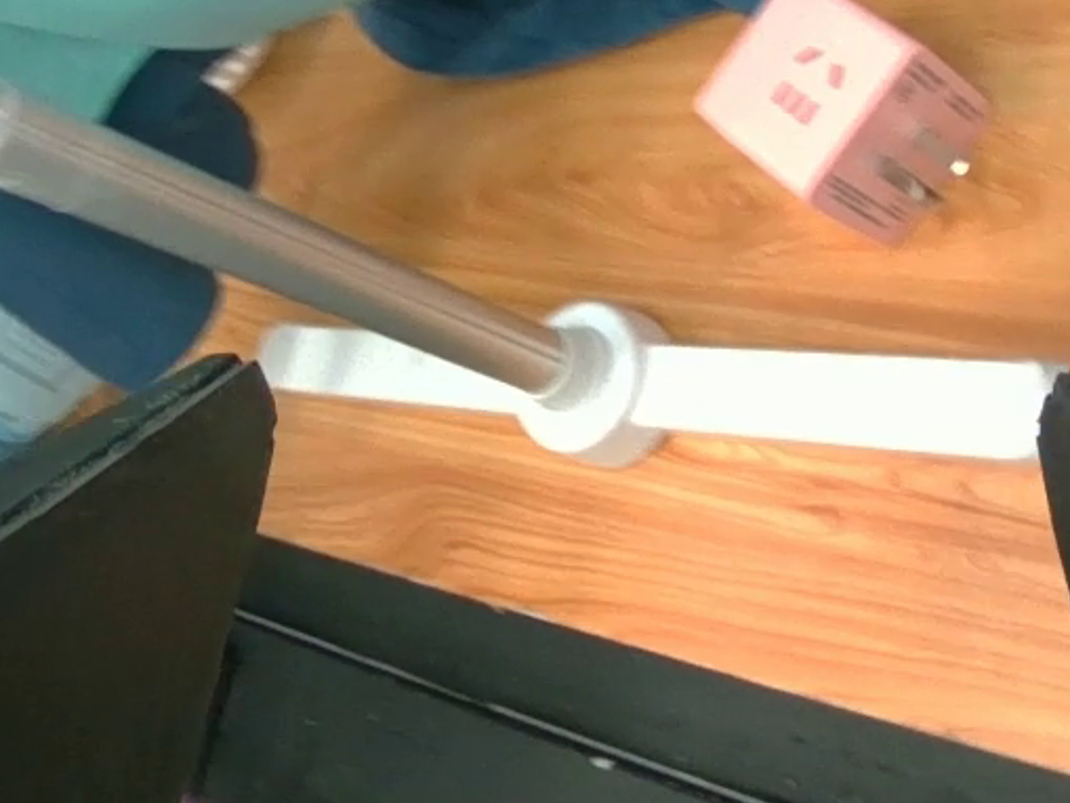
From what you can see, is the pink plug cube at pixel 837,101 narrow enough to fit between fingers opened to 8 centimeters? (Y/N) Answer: Y
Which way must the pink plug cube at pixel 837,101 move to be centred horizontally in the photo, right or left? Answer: Left
